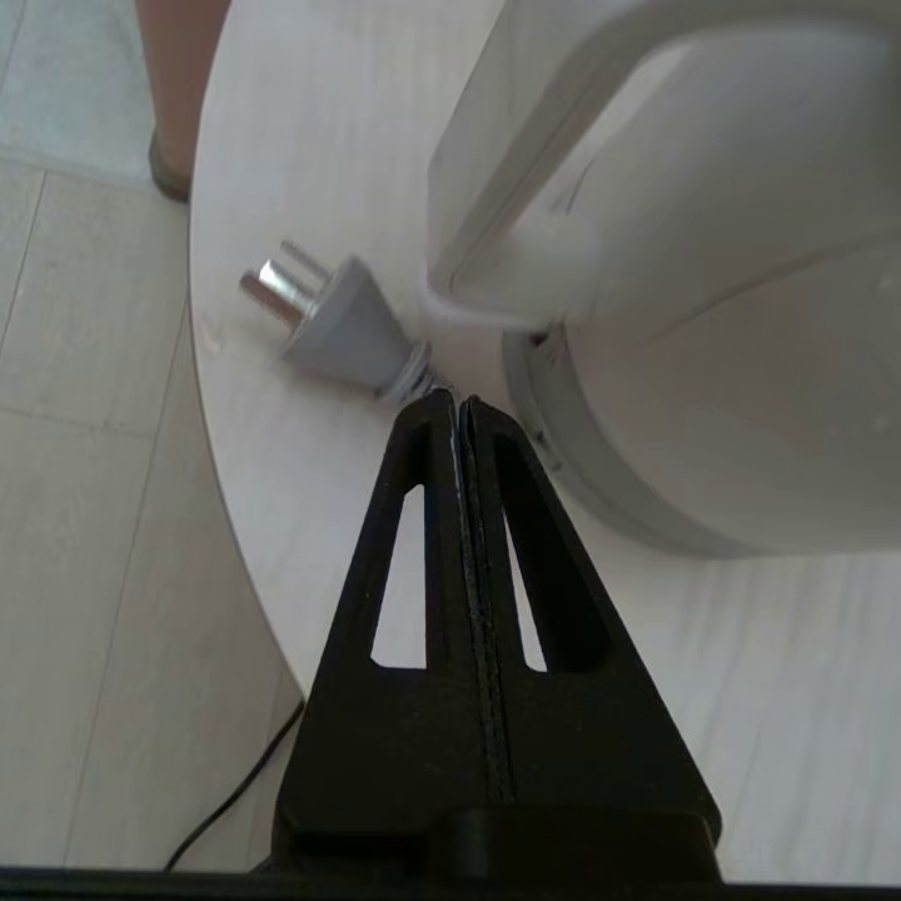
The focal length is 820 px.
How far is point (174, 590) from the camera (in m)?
0.98
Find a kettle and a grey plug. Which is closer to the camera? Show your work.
Kettle: at (809, 210), depth: about 14.0 cm
Grey plug: at (352, 346), depth: about 24.1 cm
Compare the depths: 14.0 < 24.1
Closer: kettle
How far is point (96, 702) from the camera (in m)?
0.95
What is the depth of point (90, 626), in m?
0.96
